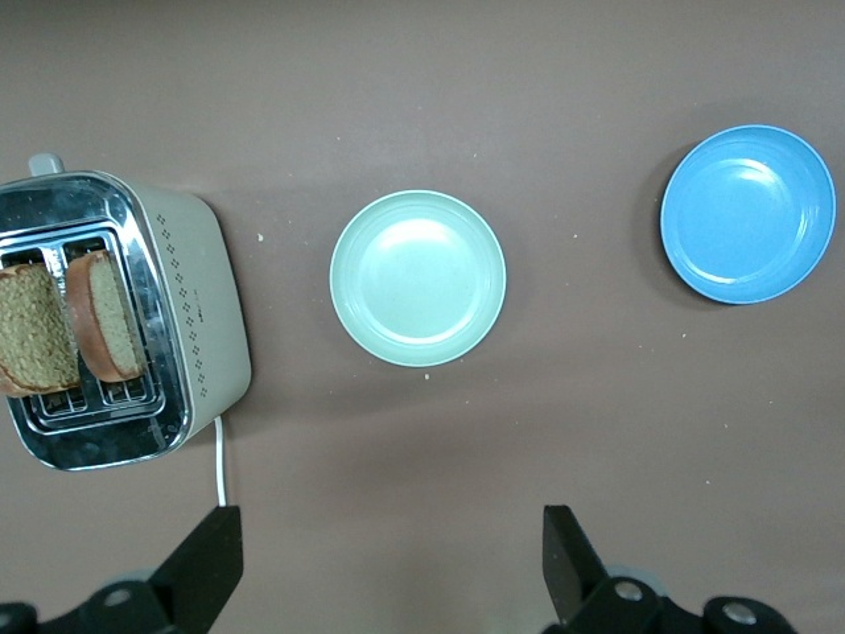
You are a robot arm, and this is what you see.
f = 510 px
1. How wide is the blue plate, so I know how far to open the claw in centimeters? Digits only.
20.5
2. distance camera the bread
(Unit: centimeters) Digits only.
39.1
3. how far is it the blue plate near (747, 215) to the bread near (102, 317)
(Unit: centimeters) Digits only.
66.5
